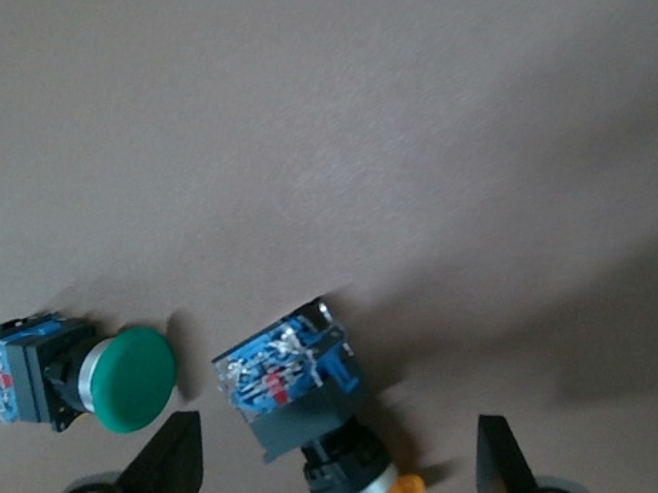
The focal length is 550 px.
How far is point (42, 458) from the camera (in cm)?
25.6
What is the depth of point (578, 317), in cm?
17.5
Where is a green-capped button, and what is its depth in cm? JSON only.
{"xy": [134, 376], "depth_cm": 20.4}
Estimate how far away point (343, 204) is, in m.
0.191
